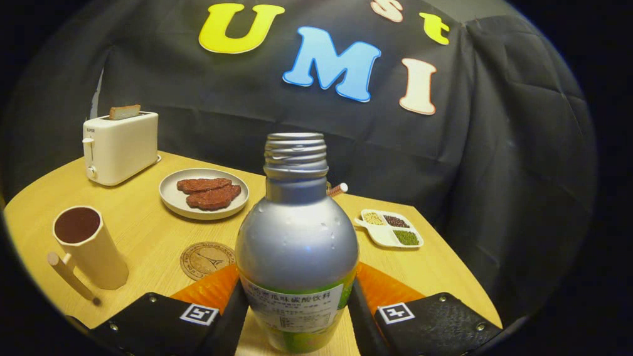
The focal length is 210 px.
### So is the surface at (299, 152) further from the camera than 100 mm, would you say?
no

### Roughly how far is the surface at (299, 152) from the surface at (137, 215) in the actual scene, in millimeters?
That's roughly 357 mm.

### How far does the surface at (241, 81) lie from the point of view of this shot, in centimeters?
Roughly 57.2 cm from the viewpoint.

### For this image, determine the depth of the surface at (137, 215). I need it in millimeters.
About 251 mm from the camera.

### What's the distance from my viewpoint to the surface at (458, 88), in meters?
The depth is 0.675 m.

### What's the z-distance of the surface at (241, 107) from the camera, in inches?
Looks like 23.7 in.

